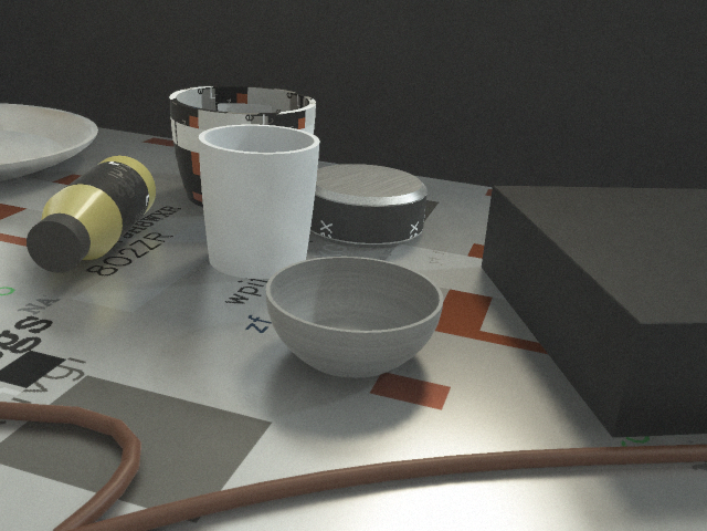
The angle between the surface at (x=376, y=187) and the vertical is 90 deg.
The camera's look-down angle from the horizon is 23 deg.
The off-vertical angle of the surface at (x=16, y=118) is 56 deg.
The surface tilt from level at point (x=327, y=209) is 90 deg.
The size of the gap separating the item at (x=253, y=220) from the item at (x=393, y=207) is 0.8 inches.
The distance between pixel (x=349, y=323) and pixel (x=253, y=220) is 3.3 inches.
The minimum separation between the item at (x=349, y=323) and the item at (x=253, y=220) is 1.9 inches.
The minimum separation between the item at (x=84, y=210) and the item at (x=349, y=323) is 4.6 inches.
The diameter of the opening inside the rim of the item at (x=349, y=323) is 3.1 inches.
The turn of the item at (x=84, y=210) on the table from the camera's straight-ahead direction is 2 deg.
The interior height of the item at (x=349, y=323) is 1.1 inches.
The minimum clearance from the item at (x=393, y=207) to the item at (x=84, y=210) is 3.9 inches.
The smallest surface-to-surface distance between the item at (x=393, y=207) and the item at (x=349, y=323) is 3.6 inches.
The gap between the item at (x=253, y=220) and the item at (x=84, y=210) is 1.9 inches.
